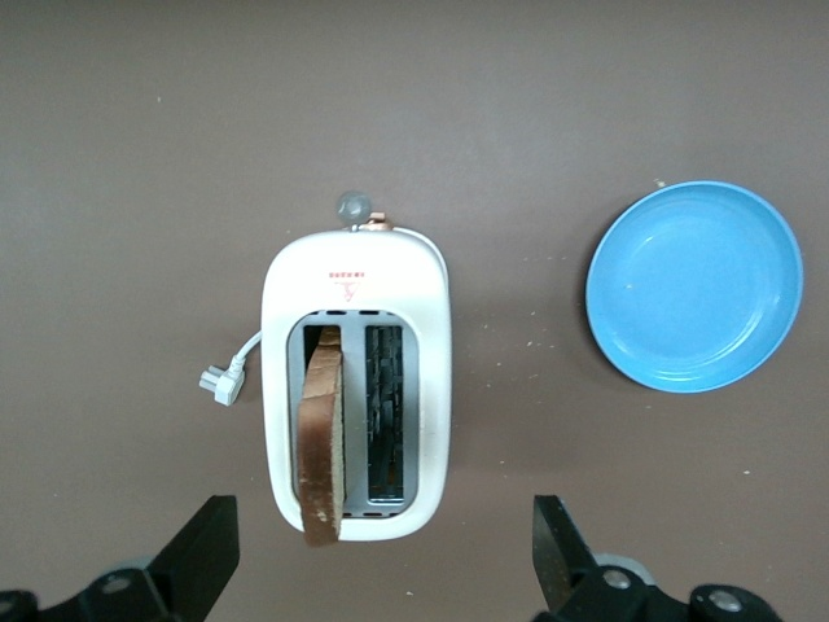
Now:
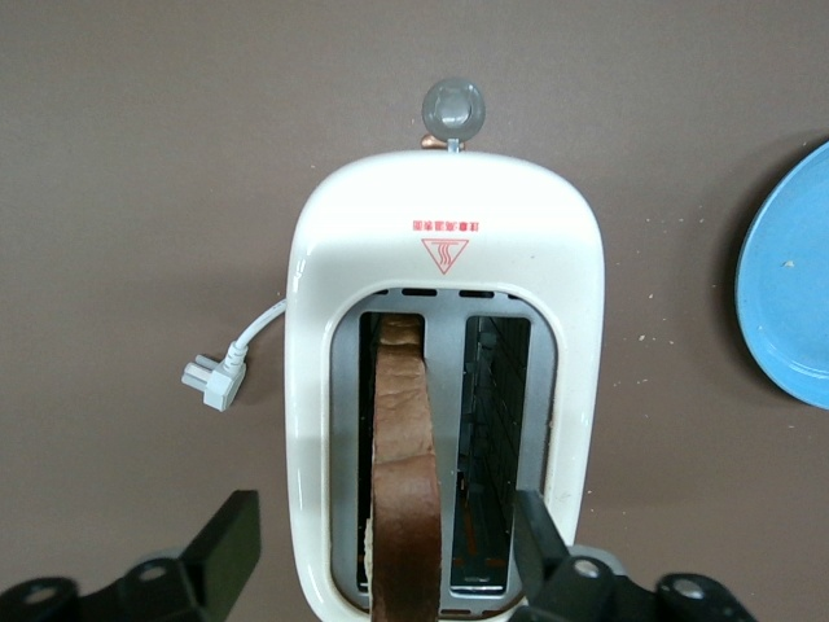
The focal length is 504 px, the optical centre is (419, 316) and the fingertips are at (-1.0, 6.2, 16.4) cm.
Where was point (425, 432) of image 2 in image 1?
[330, 384]
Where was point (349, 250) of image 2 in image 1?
[293, 291]
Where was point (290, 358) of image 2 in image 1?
[263, 354]
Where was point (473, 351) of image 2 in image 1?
[371, 347]
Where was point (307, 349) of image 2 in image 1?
[273, 348]
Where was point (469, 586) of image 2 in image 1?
[381, 499]
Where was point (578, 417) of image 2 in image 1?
[435, 383]
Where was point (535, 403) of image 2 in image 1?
[409, 377]
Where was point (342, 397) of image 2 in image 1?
[295, 377]
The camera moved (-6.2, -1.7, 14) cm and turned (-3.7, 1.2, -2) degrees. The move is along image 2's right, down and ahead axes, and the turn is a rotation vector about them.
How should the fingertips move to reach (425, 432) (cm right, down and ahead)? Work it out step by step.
Same point in image 1: (330, 384)
Lens distortion: small
Corrected for the turn = (330, 384) rotated by (3.7, -1.2, 2) degrees = (318, 348)
Shift in x = 318 - 425 = -107 px
Pixels from centre = 318 - 419 = -101 px
Depth = (focal length × move right - pixels from centre × move ahead) / shift = (504 × (-6.2) - (-101) × 14) / (-107) = (-3124.8 - (-1414)) / (-107) = -1710.8 / (-107) = 16.0 cm
Right of the camera = (x - centre x) × depth / focal length = (425 - 419) × 16.0 / 504 = 0.2 cm
Down from the camera = (y - centre y) × depth / focal length = (432 - 316) × 16.0 / 504 = 3.7 cm
From the fingertips = (right, down, depth) - fingertips = (0.2, 3.7, 16.0) - (-1.0, 6.2, 16.4) = (1.2, -2.5, -0.4) cm
Between the fingers? no
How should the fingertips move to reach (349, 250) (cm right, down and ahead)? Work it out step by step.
Same point in image 1: (293, 291)
Lens distortion: small
Corrected for the turn = (293, 291) rotated by (3.7, -1.2, 2) degrees = (283, 253)
Shift in x = 283 - 349 = -66 px
Pixels from centre = 283 - 419 = -136 px
Depth = (focal length × move right - pixels from centre × move ahead) / shift = (504 × (-6.2) - (-136) × 14) / (-66) = (-3124.8 - (-1904)) / (-66) = -1220.8 / (-66) = 18.5 cm
Right of the camera = (x - centre x) × depth / focal length = (349 - 419) × 18.5 / 504 = -2.6 cm
Down from the camera = (y - centre y) × depth / focal length = (250 - 316) × 18.5 / 504 = -2.4 cm
From the fingertips = (right, down, depth) - fingertips = (-2.6, -2.4, 18.5) - (-1.0, 6.2, 16.4) = (-1.6, -8.6, 2.1) cm
Between the fingers? no
